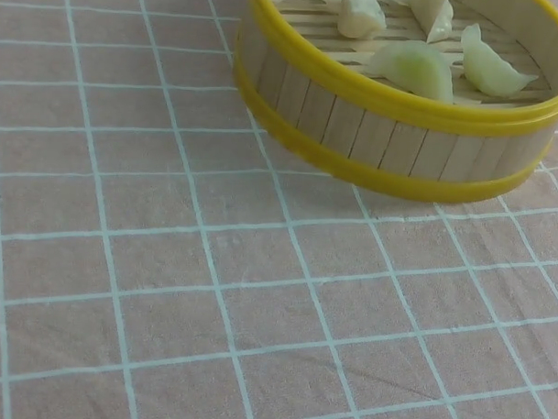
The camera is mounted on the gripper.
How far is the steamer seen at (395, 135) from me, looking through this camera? Approx. 18.2 in.
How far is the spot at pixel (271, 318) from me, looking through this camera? Approx. 15.9 in.
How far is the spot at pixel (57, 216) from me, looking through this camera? Approx. 16.5 in.
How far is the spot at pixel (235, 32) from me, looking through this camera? Approx. 23.0 in.
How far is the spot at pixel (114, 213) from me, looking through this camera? Approx. 17.0 in.
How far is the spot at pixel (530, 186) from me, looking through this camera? Approx. 21.4 in.
